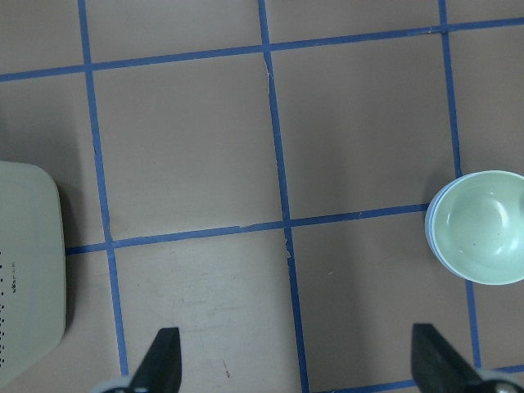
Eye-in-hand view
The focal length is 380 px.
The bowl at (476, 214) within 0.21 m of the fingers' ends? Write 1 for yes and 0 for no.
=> 0
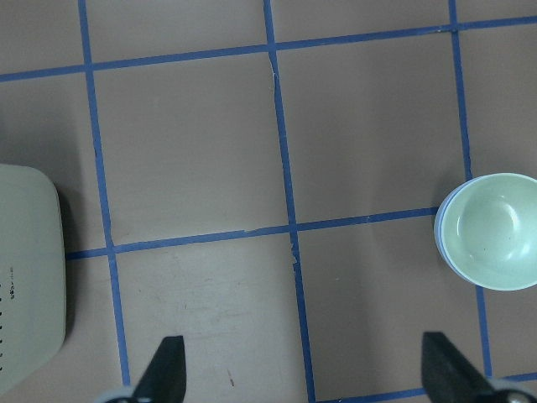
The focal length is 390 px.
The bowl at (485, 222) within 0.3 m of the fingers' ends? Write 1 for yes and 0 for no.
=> 0
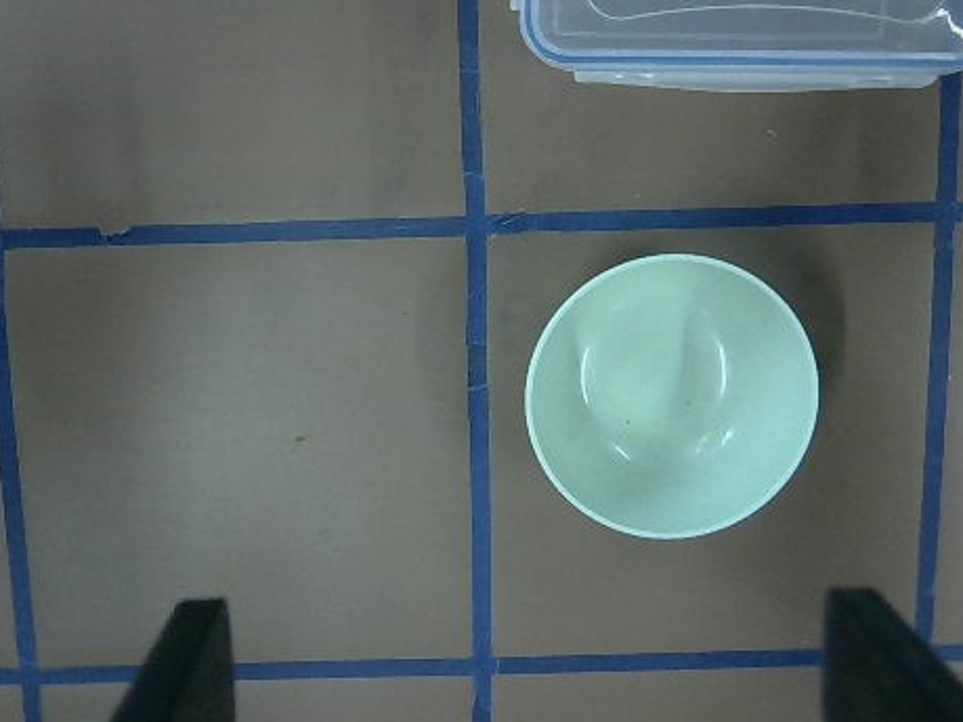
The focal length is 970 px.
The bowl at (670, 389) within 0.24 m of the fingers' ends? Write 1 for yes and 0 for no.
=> 0
